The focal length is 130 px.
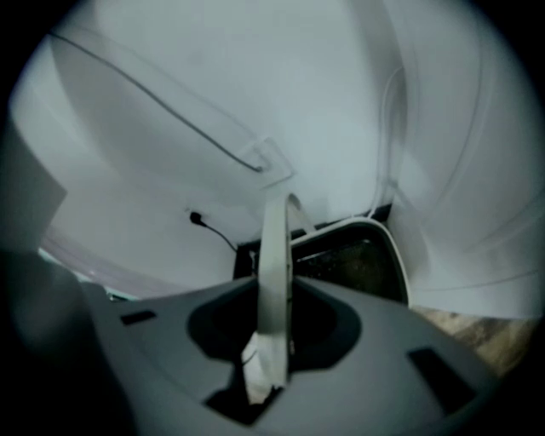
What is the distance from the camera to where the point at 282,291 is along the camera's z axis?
3.30 inches

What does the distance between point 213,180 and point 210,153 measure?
0.067 meters

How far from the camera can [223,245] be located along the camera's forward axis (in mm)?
490

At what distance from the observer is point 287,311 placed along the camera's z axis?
0.077m

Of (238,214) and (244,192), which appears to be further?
(238,214)

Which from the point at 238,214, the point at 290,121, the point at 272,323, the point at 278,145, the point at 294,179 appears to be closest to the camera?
the point at 272,323

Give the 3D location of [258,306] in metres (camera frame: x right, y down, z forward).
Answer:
(-0.012, 0.067, 0.083)

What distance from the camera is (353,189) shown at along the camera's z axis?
261mm

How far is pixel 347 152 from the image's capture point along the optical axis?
0.192 m

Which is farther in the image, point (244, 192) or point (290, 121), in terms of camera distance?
point (244, 192)

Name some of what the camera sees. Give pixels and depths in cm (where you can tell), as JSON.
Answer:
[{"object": "handle", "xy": [275, 255], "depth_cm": 9.9}, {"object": "container", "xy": [358, 261]}]

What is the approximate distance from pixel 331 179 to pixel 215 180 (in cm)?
24.2

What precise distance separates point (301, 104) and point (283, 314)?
228 millimetres

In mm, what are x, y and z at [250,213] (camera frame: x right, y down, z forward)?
(-65, -8, 351)

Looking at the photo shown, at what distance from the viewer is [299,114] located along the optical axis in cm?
15.0

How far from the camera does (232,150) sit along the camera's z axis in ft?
0.655

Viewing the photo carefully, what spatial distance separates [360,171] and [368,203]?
0.123m

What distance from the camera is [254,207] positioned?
32.9 centimetres
